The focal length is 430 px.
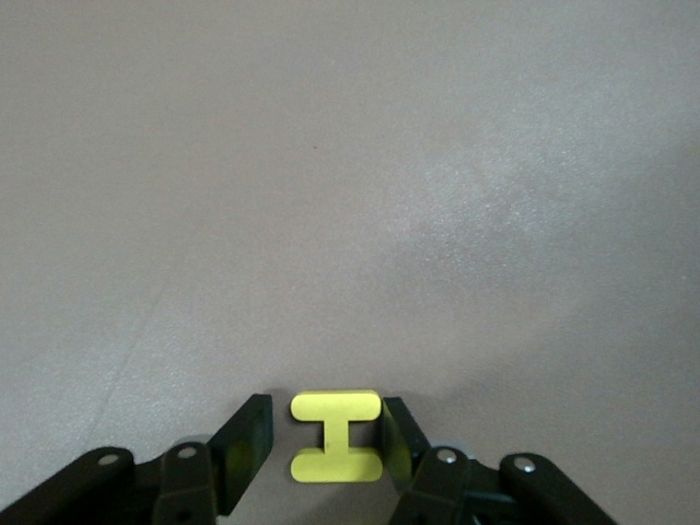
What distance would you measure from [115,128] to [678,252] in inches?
9.03

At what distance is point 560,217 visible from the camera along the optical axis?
0.164 m

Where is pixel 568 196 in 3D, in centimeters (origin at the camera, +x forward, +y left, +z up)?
(16.6, -8.4, 2.8)

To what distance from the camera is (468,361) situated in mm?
156

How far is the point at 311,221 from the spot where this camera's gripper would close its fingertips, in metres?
0.080

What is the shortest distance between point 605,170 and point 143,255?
0.185 meters

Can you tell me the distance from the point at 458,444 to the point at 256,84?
16.1cm

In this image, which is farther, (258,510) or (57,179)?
(57,179)

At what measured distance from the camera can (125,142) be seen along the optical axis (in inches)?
6.77

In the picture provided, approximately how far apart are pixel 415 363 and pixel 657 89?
150 mm

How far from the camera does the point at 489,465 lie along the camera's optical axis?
0.492ft

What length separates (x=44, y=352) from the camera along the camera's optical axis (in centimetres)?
15.9

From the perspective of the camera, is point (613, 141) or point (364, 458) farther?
point (613, 141)

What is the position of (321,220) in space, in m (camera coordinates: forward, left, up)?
(0.166, 0.013, 0.018)

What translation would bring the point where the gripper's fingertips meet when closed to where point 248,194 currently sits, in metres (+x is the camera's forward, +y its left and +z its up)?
(0.004, 0.031, 0.091)

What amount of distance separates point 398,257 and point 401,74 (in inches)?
3.03

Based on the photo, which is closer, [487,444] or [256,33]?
[487,444]

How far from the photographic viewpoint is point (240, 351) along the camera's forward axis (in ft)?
0.519

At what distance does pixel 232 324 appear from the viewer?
160 mm

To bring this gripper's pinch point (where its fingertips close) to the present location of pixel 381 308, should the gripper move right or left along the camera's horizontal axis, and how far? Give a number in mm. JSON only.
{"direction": "right", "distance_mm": 21}

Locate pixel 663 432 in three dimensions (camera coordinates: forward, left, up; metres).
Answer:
(0.151, -0.112, -0.060)

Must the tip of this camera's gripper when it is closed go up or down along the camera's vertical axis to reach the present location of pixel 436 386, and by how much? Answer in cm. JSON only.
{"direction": "up", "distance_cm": 1.9}

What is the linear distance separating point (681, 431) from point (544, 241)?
3.27 inches

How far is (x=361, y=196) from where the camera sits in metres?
0.167

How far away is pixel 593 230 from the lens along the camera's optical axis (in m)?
0.163
